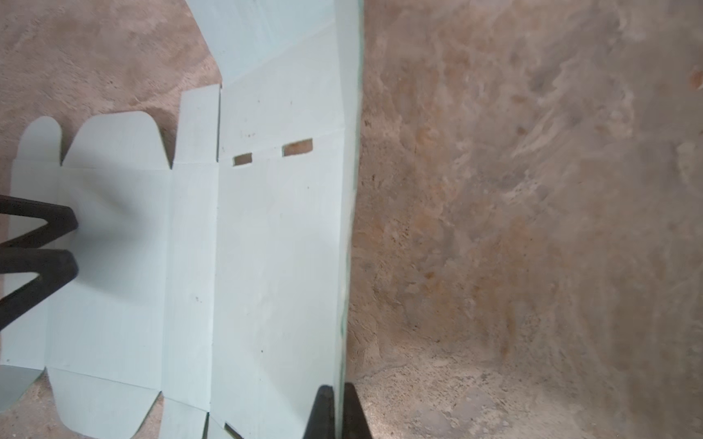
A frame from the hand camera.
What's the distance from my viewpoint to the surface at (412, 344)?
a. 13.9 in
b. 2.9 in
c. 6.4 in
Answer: c
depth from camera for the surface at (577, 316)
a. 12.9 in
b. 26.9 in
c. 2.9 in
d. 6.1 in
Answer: d
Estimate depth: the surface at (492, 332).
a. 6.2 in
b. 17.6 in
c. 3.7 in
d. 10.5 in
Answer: a
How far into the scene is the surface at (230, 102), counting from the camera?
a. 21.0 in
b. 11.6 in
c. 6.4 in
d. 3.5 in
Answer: c
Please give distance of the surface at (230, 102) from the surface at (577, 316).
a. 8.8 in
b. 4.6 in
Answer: a
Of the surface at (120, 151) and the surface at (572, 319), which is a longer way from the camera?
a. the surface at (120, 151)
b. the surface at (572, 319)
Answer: a
